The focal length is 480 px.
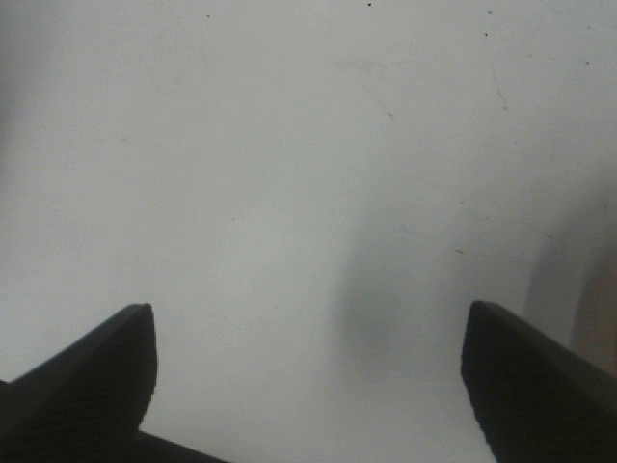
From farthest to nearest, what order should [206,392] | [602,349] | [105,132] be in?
[105,132] > [206,392] > [602,349]

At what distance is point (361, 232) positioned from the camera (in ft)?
0.860

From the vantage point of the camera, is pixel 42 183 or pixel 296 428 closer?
pixel 296 428

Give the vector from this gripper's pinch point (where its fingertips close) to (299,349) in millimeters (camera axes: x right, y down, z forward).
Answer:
(-5, 42, 140)

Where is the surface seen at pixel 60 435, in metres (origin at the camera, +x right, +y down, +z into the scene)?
(-0.039, 0.035, 0.076)

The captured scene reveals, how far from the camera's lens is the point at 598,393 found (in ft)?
0.257

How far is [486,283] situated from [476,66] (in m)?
0.116

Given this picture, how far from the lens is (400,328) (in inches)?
9.99

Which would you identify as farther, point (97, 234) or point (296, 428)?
point (97, 234)

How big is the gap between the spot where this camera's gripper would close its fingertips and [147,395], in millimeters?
40

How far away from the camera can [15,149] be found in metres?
0.300

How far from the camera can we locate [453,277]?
0.829 ft

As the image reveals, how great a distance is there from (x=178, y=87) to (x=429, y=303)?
7.45 inches

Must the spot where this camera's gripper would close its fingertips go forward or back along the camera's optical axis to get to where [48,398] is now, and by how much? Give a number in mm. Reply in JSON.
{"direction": "back", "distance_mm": 44}

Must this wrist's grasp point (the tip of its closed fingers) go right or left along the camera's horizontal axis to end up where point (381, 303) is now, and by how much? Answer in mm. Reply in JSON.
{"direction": "right", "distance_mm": 39}

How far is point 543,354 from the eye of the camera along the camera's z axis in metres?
0.091

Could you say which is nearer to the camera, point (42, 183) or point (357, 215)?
point (357, 215)

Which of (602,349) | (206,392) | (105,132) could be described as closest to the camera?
(602,349)

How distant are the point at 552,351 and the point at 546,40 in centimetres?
21.9

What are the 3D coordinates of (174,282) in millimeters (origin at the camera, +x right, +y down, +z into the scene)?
(-76, 39, 275)

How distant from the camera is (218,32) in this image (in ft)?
0.946

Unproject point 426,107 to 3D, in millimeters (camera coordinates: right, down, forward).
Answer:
(65, -58, 264)

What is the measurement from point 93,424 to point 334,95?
219 millimetres

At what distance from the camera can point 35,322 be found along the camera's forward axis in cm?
28.5

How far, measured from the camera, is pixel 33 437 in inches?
2.69

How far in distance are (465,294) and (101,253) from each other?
0.205m

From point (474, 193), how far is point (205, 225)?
149mm
